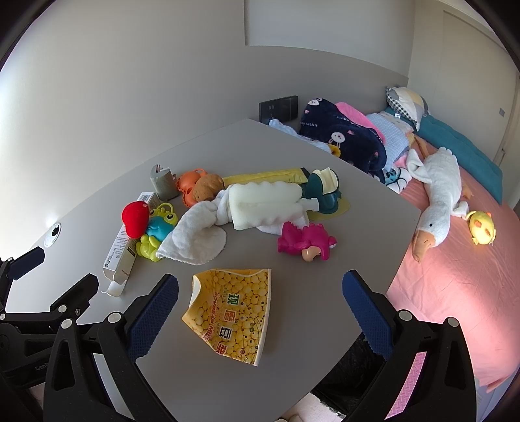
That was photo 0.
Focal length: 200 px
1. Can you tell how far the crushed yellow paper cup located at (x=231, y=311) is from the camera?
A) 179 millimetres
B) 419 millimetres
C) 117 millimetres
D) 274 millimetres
A)
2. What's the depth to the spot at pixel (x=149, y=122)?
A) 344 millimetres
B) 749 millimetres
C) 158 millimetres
A)
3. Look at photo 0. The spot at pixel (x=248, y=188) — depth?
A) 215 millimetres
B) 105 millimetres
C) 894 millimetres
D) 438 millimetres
A)
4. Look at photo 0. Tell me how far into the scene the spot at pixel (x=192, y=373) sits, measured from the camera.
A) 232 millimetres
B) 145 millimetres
B)
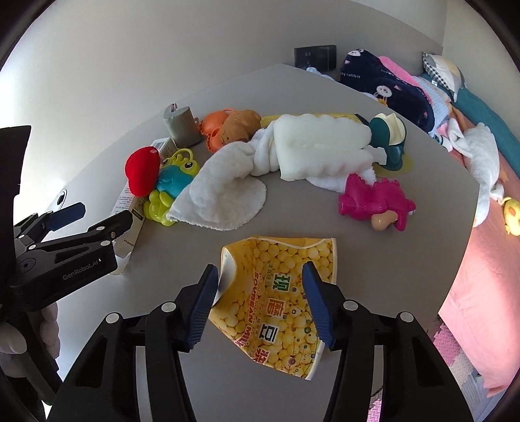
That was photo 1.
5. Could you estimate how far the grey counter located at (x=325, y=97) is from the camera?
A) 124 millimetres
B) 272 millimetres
B)
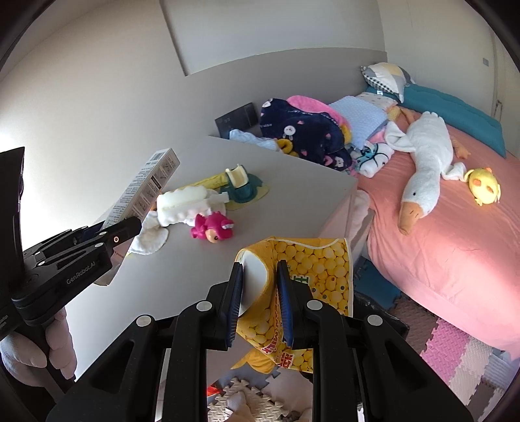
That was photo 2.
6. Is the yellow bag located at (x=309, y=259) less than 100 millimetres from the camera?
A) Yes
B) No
B)
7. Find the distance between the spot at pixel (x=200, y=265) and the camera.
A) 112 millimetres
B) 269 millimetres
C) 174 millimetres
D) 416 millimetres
B)
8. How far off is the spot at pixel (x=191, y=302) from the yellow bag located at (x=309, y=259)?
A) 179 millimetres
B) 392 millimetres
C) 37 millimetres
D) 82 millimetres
A)
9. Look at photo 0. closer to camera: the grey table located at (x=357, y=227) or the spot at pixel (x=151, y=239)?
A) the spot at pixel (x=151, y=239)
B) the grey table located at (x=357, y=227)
A)
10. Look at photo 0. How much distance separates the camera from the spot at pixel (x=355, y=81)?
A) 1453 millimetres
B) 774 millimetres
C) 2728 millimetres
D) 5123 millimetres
B)
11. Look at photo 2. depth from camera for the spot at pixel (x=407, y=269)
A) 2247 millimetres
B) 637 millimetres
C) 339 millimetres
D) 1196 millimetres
B)
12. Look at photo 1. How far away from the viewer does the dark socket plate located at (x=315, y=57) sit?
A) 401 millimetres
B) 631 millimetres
A)
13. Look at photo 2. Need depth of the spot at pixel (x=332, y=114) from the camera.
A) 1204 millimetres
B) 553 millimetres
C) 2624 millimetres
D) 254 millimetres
B)
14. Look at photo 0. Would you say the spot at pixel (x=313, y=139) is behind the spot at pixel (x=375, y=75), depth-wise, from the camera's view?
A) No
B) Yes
A)
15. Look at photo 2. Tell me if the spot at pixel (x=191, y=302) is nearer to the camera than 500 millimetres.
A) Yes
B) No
A)
